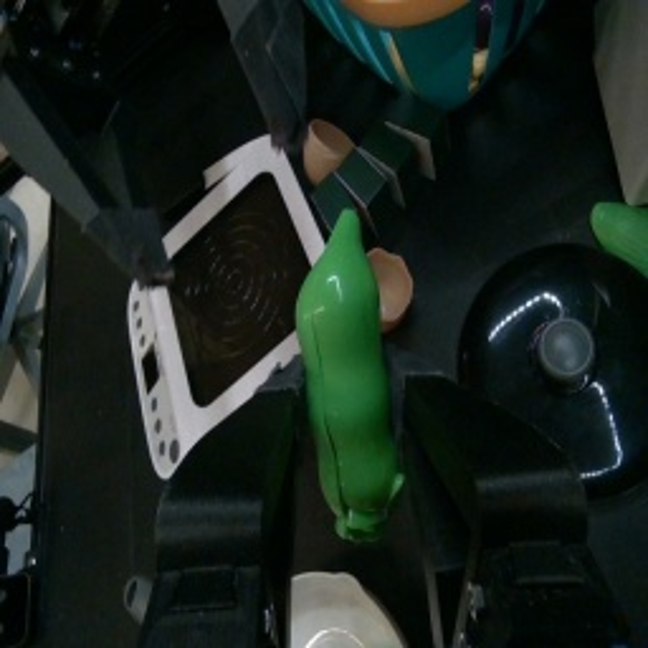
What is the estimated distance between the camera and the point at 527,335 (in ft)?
0.698

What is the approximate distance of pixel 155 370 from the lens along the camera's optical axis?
0.306 metres

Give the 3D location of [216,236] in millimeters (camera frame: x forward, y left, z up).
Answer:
(321, 89, 52)

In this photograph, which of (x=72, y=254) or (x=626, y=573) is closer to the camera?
(x=626, y=573)

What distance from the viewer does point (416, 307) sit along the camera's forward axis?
25.4cm

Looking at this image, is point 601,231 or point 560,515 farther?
point 601,231

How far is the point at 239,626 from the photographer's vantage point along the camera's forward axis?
0.212 feet

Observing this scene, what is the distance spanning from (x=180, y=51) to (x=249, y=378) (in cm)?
34.4

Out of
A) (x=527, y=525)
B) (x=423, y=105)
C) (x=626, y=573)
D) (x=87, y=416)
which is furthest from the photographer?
(x=87, y=416)

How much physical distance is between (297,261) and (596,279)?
17.8 centimetres

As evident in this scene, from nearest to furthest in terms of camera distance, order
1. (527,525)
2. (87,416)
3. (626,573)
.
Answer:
1. (527,525)
2. (626,573)
3. (87,416)

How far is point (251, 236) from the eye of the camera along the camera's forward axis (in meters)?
0.306

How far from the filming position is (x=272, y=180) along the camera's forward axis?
31.3 cm

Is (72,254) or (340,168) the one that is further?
(72,254)

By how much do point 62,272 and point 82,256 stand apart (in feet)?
0.098

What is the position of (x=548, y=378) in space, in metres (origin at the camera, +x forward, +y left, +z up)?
(0.195, -0.109, -0.021)

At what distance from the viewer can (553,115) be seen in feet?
0.841

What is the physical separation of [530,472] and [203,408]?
236mm

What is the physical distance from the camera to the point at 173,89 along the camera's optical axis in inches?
17.20

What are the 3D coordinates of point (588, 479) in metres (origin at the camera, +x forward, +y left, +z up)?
(0.187, -0.125, -0.056)

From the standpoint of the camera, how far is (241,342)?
0.278m

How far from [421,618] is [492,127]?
23.4 centimetres

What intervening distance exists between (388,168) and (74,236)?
371mm
